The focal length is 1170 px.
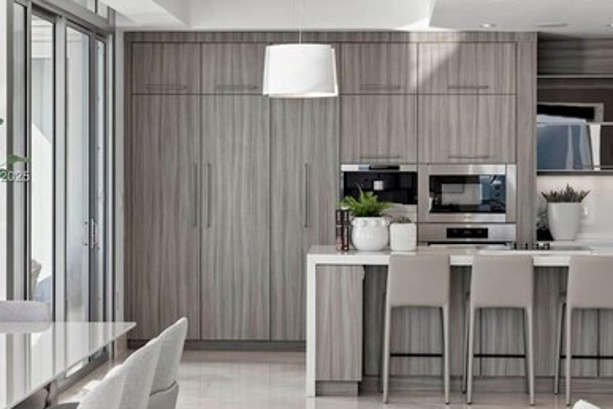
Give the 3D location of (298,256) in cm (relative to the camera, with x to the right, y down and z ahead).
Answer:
(-6, 41, 931)

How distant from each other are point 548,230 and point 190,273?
115 inches

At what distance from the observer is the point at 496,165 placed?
913 cm

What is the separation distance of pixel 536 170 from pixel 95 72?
3470 mm

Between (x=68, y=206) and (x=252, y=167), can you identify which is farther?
(x=252, y=167)

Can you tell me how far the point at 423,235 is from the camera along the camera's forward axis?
9.25 metres

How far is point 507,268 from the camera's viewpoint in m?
7.11

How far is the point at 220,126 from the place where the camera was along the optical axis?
30.6 ft

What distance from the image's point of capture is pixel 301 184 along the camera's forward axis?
30.5 feet

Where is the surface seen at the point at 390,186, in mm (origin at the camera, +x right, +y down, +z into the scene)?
(664, -144, 9228)

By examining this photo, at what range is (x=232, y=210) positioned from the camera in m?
9.35

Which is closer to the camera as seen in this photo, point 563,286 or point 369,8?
point 563,286

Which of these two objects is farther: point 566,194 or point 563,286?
point 566,194

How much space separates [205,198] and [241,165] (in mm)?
395

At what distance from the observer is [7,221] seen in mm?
6317

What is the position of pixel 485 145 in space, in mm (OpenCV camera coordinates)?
(1405, -466, 9141)

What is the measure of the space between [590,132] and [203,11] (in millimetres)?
3202

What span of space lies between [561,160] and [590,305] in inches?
93.6

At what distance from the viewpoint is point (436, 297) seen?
23.6 feet

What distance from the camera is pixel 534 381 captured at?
24.4 feet

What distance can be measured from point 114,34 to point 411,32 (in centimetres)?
229
